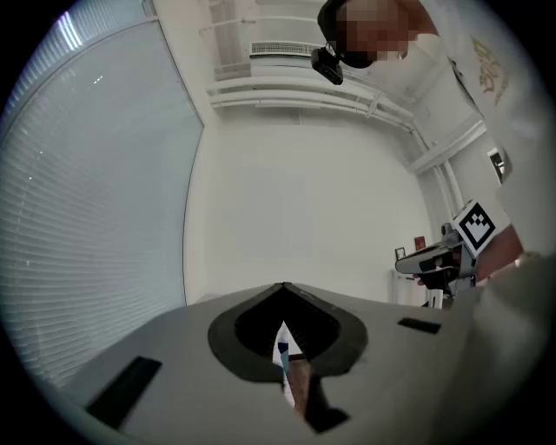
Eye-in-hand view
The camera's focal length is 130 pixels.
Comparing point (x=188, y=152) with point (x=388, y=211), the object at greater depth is point (x=388, y=211).
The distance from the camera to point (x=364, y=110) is 1.09 m.
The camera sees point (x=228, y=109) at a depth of 1.45 m.
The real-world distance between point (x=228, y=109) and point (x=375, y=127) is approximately 2.22 m.
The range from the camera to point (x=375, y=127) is 1.49 m.
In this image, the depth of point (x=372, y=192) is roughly 1.24 m.
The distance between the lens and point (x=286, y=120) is 1.41 m.
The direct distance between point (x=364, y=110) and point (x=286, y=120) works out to 0.96 m.
